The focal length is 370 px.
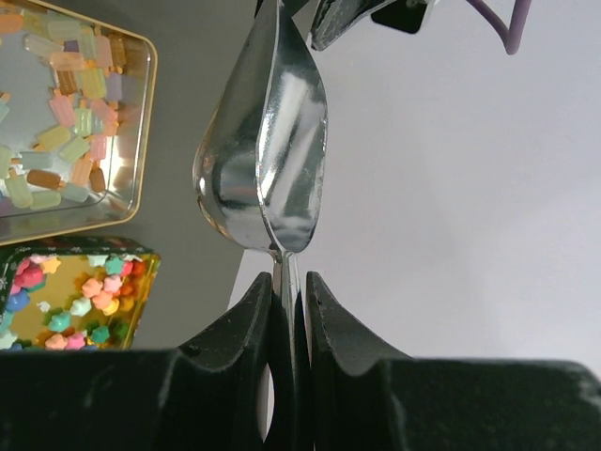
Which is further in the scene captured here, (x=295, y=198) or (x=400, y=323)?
(x=400, y=323)

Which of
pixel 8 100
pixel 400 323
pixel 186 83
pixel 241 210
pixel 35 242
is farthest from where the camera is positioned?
pixel 400 323

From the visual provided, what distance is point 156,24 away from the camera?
0.396m

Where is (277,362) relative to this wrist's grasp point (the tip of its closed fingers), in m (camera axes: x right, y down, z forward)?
(-0.003, 0.017, -0.046)

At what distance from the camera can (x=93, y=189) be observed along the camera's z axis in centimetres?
39.5

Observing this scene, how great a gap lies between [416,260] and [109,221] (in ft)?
1.533

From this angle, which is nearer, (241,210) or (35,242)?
(241,210)

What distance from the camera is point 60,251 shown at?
0.345 metres

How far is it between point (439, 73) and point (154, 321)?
23.83 inches

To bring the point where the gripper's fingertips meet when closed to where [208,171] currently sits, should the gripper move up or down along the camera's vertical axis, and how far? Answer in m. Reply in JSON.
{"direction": "up", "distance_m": 0.039}

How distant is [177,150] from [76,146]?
5.67 inches

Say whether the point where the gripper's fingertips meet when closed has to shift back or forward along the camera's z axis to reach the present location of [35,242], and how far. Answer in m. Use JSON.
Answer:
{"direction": "forward", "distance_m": 0.191}

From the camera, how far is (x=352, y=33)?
2.091 ft

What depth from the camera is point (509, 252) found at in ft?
1.841

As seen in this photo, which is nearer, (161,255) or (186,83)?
(186,83)

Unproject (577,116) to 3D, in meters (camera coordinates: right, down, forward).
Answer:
(0.390, -0.157, 0.512)

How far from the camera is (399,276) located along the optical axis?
636 mm

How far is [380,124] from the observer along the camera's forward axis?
62.9 centimetres

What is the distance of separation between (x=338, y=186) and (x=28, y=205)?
1.527ft

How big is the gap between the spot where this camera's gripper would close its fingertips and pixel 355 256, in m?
0.528

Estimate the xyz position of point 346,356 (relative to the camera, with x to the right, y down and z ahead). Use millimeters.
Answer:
(8, 24, 68)

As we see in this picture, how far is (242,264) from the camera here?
769 millimetres

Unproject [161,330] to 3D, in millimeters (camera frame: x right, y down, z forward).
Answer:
(-232, 169, 610)

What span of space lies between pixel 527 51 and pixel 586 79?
88mm

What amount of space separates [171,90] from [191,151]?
3.60 inches

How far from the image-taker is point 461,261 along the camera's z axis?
1.941 ft

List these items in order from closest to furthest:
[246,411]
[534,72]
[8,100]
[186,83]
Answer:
1. [246,411]
2. [8,100]
3. [186,83]
4. [534,72]
